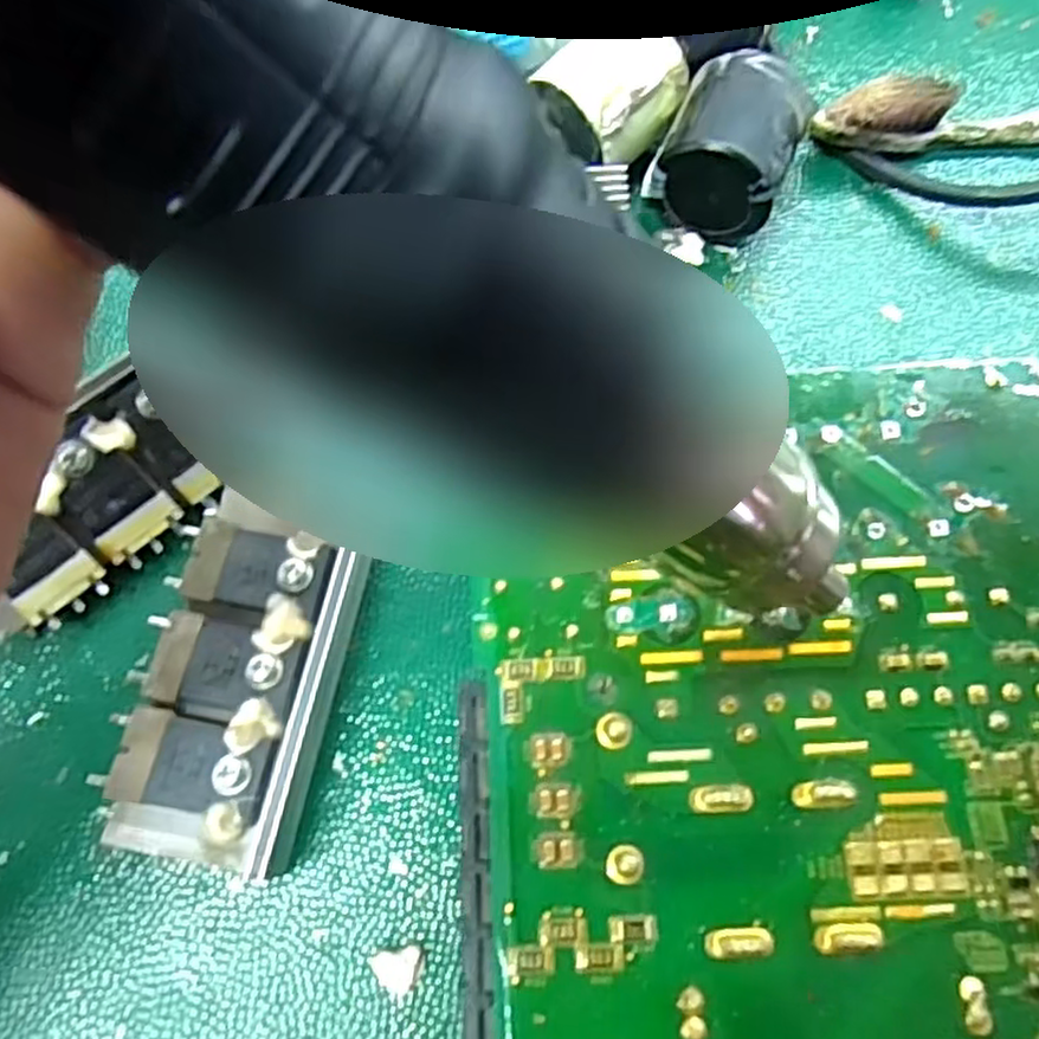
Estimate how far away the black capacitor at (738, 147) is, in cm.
19.4
